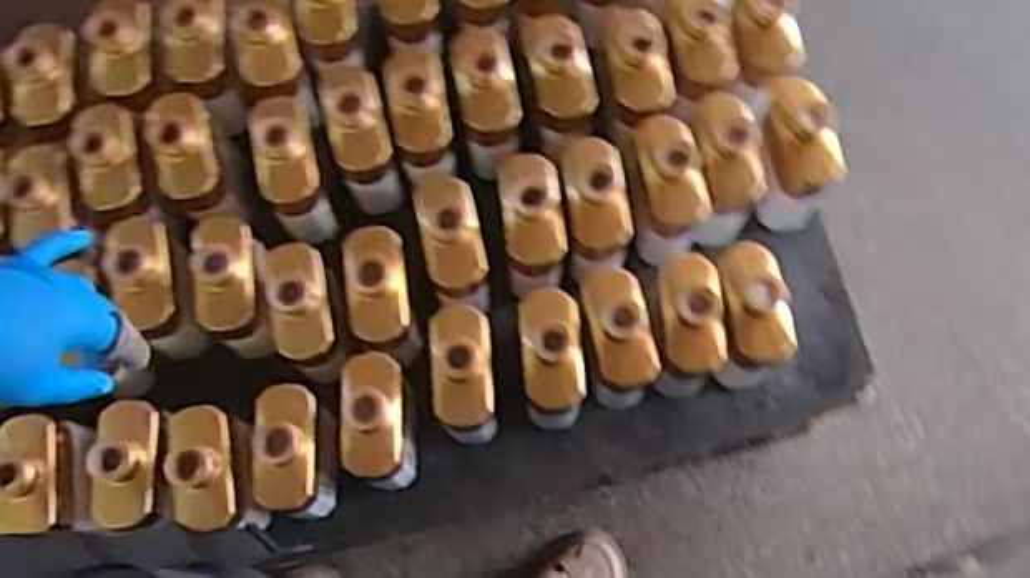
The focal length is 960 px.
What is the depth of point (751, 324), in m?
0.917
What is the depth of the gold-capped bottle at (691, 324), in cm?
95.3
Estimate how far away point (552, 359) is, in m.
0.919
